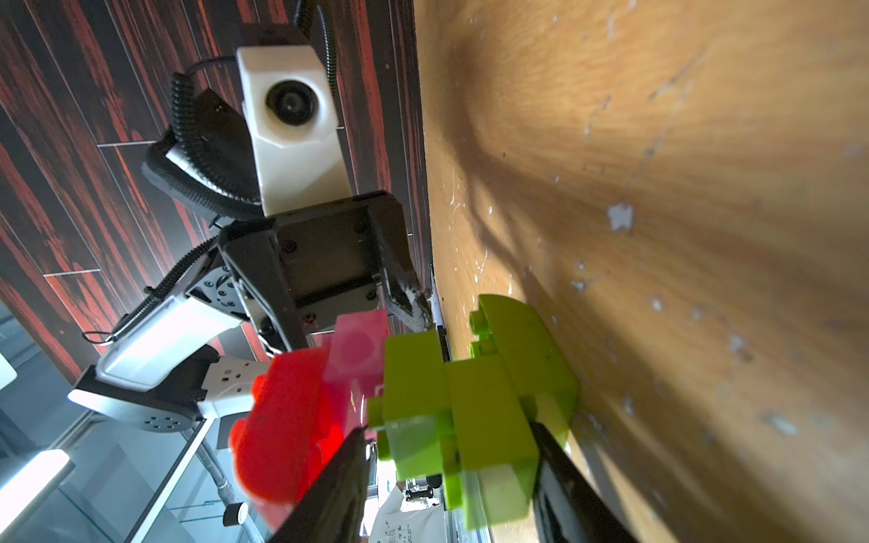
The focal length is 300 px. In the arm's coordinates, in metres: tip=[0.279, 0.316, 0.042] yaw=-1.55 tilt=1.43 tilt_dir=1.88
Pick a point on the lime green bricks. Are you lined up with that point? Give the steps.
Lime green bricks: at (451, 403)
Spot straight below the gripper: (561, 423)
Gap right in the picture ~ -0.002 m
Gap up in the picture ~ 0.022 m
Picture right, in the arm's axes = (cos(yaw), sin(yaw)) = (cos(-1.55), sin(-1.55)) = (0.021, -1.000)
Picture up, in the arm's axes = (-sin(yaw), cos(yaw)) = (1.000, 0.021)
Move = gap right * picture right + gap up * picture up = -0.002 * (0.021, -1.000) + 0.022 * (1.000, 0.021) = (0.022, 0.002) m
New position = tip + move = (0.279, 0.316) + (0.022, 0.002) = (0.301, 0.318) m
Length of the move = sqrt(0.022**2 + 0.002**2) = 0.022 m
Lined up (within 0.02 m)? 0.022 >= 0.02, so no
